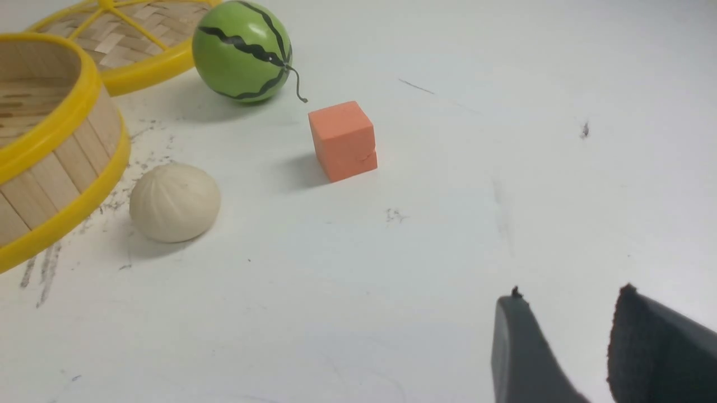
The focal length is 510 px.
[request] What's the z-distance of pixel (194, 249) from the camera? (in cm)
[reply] Estimated at 31.0 centimeters.
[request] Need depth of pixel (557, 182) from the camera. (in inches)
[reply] It's 12.7 inches away.
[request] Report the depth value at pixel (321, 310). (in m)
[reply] I'd estimate 0.268 meters.
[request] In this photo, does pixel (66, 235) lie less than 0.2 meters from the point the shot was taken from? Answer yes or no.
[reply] No.
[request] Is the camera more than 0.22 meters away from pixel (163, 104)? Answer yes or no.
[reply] Yes.
